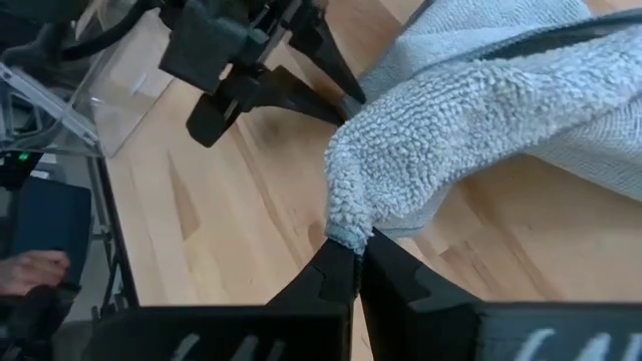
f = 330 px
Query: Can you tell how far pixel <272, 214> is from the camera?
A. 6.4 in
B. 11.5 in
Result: B
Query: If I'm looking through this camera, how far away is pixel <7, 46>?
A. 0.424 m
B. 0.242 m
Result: A
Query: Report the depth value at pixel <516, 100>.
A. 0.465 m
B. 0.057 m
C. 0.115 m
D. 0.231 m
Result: C
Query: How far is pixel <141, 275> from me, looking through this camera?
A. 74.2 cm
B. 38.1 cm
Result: B
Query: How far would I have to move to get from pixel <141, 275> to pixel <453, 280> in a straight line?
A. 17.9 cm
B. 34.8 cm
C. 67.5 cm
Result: B
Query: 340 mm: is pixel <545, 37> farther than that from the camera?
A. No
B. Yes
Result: A
